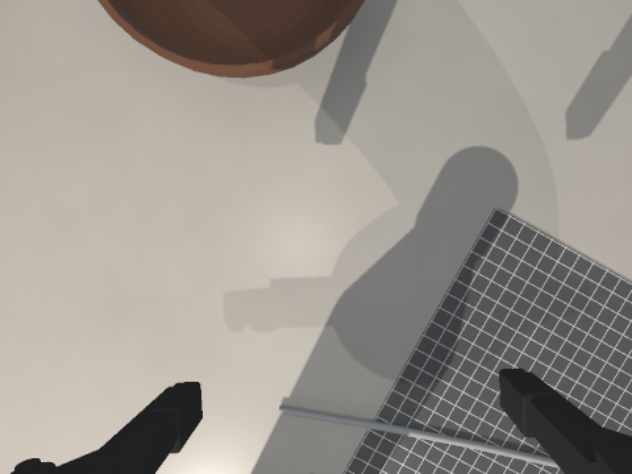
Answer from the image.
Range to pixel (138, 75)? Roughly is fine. Roughly 219 mm.
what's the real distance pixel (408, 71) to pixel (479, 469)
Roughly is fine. 216 mm or so.
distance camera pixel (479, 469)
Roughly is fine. Estimated at 220 mm.
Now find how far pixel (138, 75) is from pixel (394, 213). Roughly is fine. Straight line: 147 mm.
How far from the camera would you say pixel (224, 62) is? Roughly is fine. 195 mm from the camera.
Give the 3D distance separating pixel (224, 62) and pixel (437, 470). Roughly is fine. 236 mm or so.
